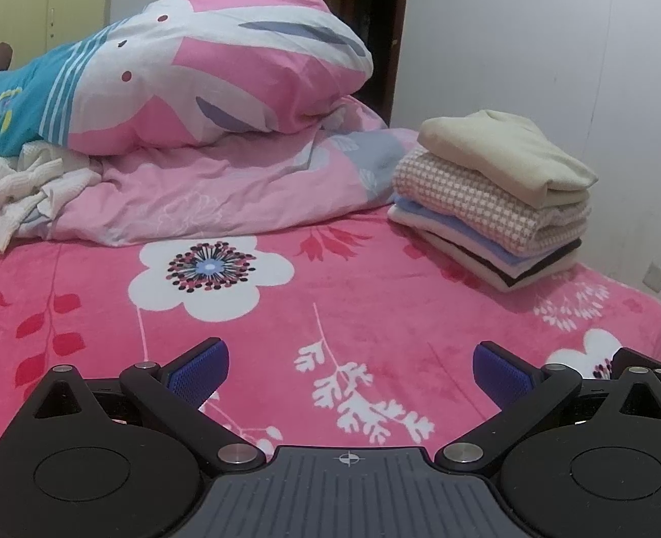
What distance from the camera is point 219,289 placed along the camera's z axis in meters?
0.508

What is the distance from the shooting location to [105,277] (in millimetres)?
499

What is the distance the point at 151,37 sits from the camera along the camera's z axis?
22.85 inches

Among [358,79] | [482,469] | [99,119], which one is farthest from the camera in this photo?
[358,79]

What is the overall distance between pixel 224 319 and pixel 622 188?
136.7cm

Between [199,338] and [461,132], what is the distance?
45.1cm

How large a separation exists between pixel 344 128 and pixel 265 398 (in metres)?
0.763

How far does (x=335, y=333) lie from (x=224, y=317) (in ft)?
0.455

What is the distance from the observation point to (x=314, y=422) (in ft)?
1.100

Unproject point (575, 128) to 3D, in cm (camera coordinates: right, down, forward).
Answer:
(93.9, -53.4, 117.4)

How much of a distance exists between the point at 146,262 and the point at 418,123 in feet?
5.920

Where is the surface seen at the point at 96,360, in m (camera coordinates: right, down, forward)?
(-0.269, 0.107, 0.369)

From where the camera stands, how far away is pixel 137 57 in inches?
22.72

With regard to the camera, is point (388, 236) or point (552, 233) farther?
point (388, 236)

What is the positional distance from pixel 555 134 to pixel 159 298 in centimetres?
148.9

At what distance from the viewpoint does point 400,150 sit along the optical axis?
80.5cm

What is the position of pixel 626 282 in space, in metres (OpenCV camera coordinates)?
(1.095, 0.064, 1.101)

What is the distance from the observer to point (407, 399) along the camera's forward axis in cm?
36.1

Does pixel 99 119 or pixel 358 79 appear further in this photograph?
pixel 358 79

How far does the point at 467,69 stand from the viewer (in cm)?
157.2

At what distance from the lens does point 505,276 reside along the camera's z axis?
51.2cm

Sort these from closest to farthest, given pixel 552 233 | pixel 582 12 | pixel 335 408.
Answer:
pixel 335 408 < pixel 552 233 < pixel 582 12

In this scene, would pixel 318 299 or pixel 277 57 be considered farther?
pixel 277 57
